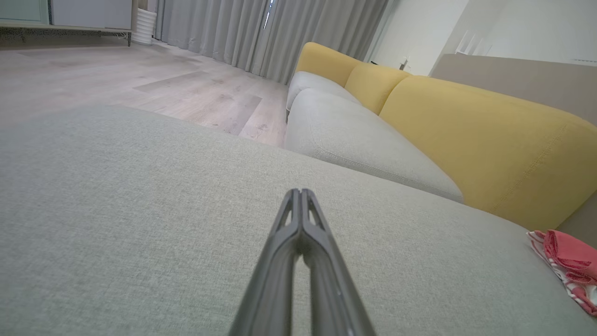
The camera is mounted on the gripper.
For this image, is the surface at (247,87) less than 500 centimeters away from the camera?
Yep.
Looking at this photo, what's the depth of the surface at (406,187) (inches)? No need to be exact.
About 19 inches.
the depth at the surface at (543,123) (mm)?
About 619 millimeters.
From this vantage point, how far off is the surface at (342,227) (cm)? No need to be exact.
About 26 centimeters.
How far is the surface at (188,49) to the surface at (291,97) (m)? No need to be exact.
About 2.45 meters.
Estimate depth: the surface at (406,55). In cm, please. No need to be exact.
About 213 centimeters.
